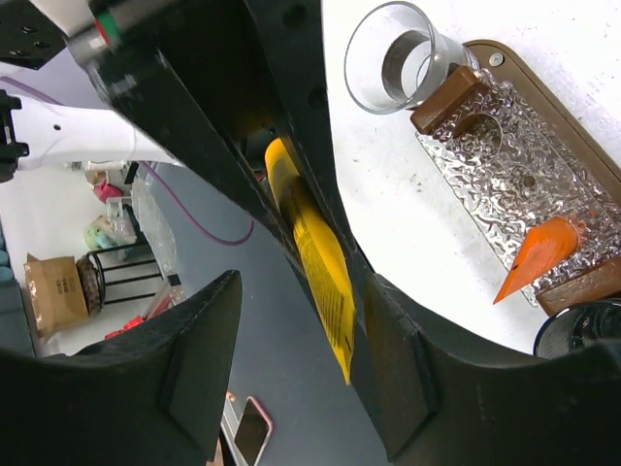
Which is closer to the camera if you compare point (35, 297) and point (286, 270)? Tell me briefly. Point (286, 270), it seems.
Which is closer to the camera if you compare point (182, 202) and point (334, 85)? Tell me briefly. Point (334, 85), it seems.
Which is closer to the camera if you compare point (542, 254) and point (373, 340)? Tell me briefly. Point (373, 340), it seems.
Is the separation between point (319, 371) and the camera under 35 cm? nope
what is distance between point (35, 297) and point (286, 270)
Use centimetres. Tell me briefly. Close to 193.1 cm.
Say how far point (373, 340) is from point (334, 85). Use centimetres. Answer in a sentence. They're about 45.4 cm apart.
